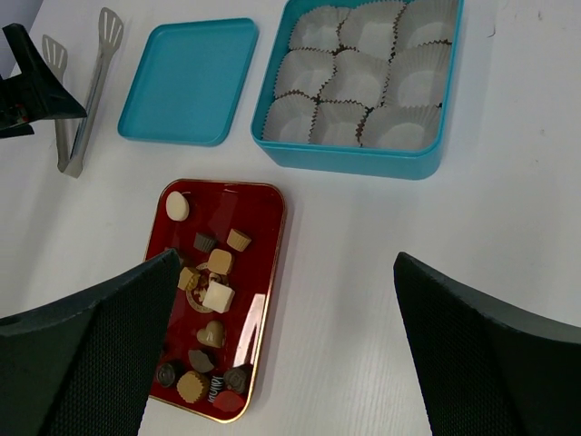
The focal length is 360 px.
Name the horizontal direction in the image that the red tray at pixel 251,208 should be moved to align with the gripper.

right

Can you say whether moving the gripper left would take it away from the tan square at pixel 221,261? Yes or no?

no

